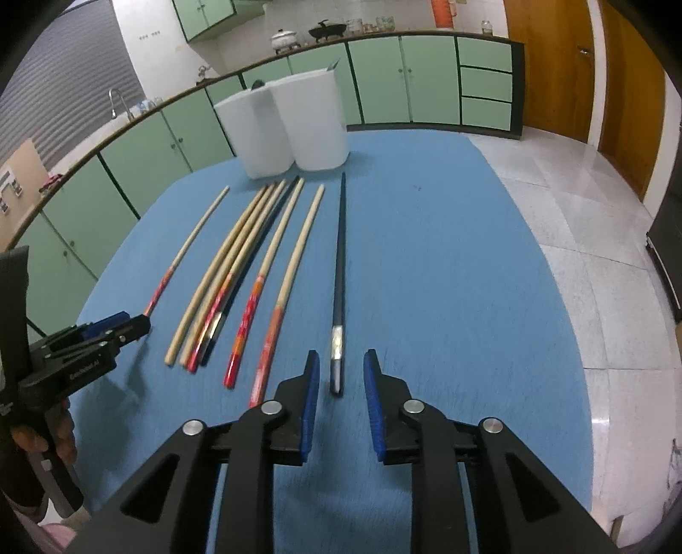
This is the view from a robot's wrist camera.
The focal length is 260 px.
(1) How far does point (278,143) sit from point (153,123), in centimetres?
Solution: Approximately 150.2 cm.
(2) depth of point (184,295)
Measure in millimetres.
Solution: Point (184,295) sits about 210 mm away.
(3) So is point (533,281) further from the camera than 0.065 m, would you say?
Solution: Yep
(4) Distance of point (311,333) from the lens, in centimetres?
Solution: 16.0 cm.
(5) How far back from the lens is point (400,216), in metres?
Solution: Approximately 0.212 m.
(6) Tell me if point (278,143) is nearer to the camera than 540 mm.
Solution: Yep
